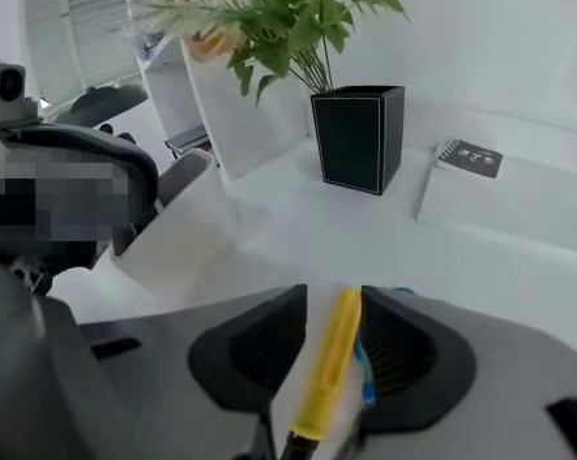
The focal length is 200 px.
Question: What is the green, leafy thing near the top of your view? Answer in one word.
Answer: Plant

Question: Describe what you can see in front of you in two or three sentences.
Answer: A slim yellow object is between my dark gripper jaws, with something blue just behind it. Beyond them is a white surface with a black container of greenery and a spiral-bound item with a dark cover. On the left are a white open-topped bin and part of some dark equipment.

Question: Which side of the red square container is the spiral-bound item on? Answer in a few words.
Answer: The container is black; it's on the right.

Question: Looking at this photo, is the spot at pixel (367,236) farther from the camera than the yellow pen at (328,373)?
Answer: Yes

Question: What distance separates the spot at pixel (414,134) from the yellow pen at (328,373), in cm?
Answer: Around 36.0 centimetres

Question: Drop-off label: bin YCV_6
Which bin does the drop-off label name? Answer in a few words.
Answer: Bin YCV_6

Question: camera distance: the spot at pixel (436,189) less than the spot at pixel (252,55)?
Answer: No

